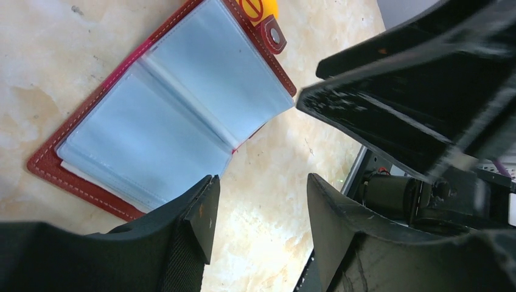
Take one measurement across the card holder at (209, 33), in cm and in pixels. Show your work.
Physical size ≈ 14.6 cm
Edge pixels: (87, 200), (266, 26)
Size in the image = √((266 - 87)² + (200 - 26)²) = 250 px
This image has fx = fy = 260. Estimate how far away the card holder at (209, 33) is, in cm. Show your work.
Depth = focal length × physical size / size in the image = 260 × 14.6 / 250 = 15.2 cm
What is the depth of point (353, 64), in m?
0.178
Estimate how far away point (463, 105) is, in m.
0.113
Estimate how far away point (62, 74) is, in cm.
14.4
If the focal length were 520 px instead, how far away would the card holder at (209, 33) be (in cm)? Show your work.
Depth = focal length × physical size / size in the image = 520 × 14.6 / 250 = 30.4 cm
